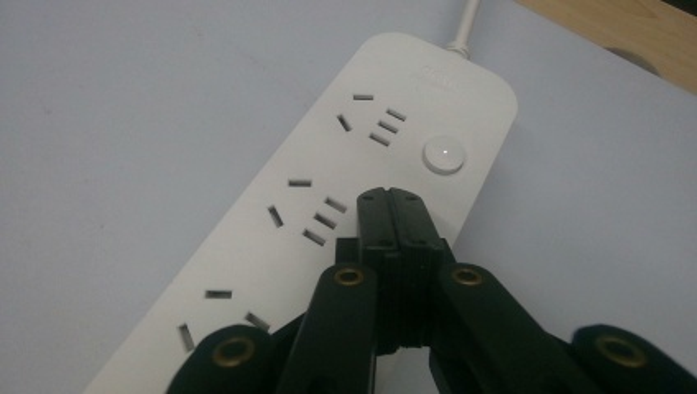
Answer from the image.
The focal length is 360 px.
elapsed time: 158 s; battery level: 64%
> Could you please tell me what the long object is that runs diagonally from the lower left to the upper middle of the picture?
A white power strip
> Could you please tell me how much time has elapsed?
158 s
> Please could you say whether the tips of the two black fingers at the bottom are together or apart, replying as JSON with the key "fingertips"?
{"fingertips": "together"}
> Report the point-to-point distance between the power strip @ 329,189 and pixel 232,89.
83 millimeters
> Answer this for the image: pixel 219,69 closer to the camera than the power strip @ 329,189? (yes/no)
no
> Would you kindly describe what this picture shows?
A black gripper is held over a white power strip with several sockets and a round button, lying on a pale surface.
